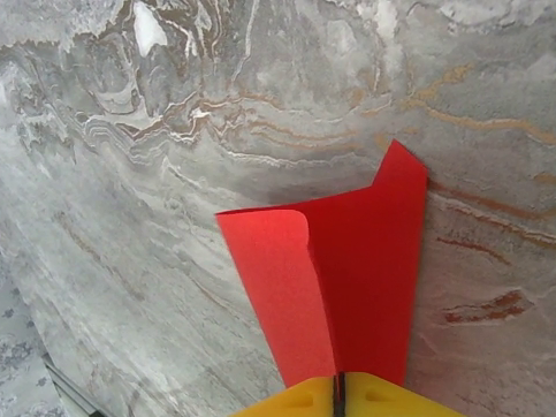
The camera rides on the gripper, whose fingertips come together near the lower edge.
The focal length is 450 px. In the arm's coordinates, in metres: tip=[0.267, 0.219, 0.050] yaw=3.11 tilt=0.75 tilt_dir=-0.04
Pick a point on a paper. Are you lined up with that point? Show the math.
Paper: at (356, 263)
Going straight down, the gripper lands at: (438, 313)
Offset right in the picture ≈ -0.014 m
Offset up in the picture ≈ 0.019 m
Picture right, in the arm's axes = (cos(yaw), sin(yaw)) = (cos(3.11), sin(3.11)) = (-1.000, 0.032)
Picture up, in the arm's axes = (-sin(yaw), cos(yaw)) = (-0.032, -1.000)
Move = offset right × picture right + offset up × picture up = -0.014 × (-1.000, 0.032) + 0.019 × (-0.032, -1.000) = (0.013, -0.019) m
New position = tip + move = (0.267, 0.219) + (0.013, -0.019) = (0.280, 0.200) m
Distance to move = √(0.013² + (-0.019)²) = 0.023 m
Lined up (within 0.02 m)? 0.023 ≥ 0.02, so no
